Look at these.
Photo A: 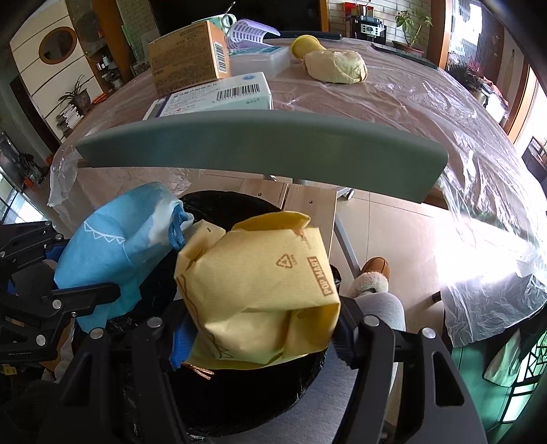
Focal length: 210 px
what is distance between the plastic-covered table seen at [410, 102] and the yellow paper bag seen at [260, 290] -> 0.190 m
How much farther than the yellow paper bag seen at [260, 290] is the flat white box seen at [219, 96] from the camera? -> 0.047 m
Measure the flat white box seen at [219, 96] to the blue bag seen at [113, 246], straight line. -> 0.114 m
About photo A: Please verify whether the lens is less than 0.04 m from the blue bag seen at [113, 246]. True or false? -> False
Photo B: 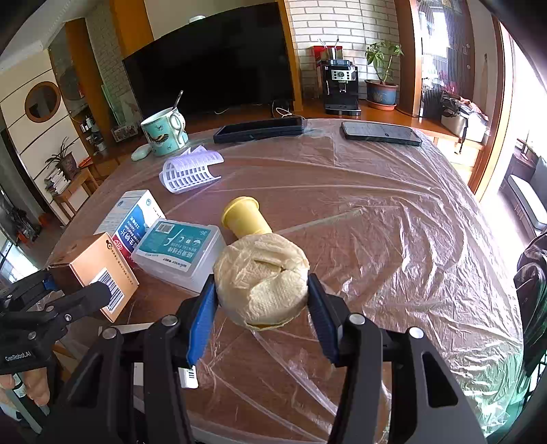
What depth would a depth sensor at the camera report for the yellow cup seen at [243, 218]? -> 0.172 m
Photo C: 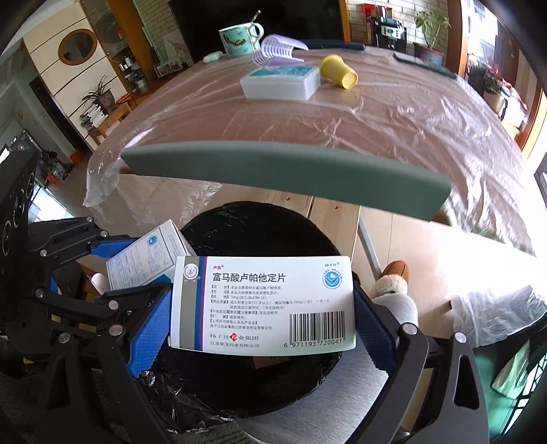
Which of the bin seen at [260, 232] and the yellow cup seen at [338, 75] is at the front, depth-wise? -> The yellow cup
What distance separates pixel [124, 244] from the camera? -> 0.154 m
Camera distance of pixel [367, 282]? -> 0.785 m
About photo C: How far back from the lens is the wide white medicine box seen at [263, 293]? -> 0.100 m
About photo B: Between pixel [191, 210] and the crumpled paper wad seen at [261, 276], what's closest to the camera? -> The crumpled paper wad seen at [261, 276]
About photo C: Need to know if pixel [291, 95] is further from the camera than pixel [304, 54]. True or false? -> False
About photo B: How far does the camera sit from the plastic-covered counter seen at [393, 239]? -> 0.163 m
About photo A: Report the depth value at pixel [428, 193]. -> 0.090 m
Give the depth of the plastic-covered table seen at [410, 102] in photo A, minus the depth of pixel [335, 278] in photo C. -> 0.022 m
